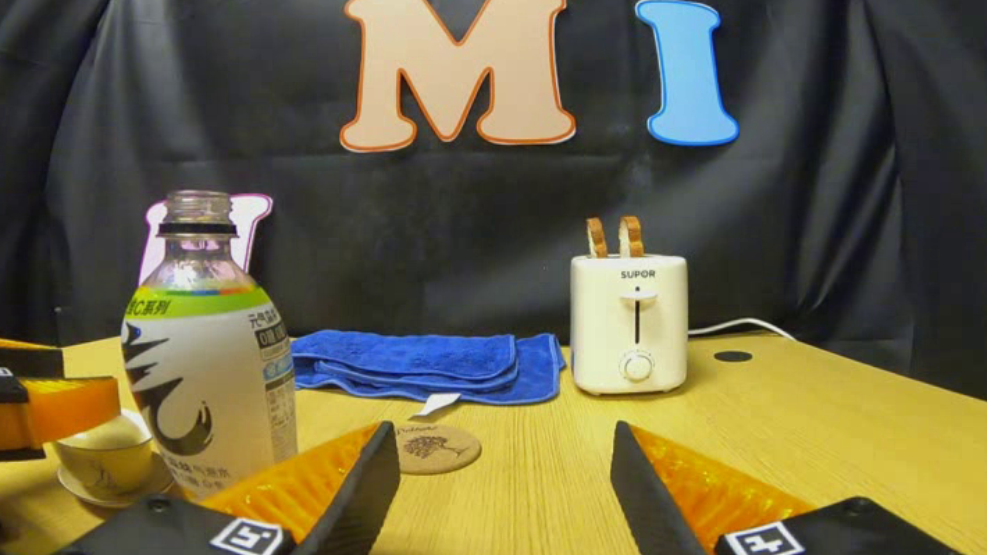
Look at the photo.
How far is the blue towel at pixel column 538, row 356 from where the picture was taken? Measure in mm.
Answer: Around 592 millimeters
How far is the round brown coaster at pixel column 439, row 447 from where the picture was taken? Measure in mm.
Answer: Around 346 millimeters
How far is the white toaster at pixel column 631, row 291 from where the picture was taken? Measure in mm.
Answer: Around 447 millimeters
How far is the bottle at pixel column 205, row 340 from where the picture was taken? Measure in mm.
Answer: Around 116 millimeters
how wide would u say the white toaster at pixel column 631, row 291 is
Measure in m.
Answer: Around 0.128 meters
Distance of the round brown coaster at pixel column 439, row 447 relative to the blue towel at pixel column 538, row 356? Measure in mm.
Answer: Around 265 millimeters
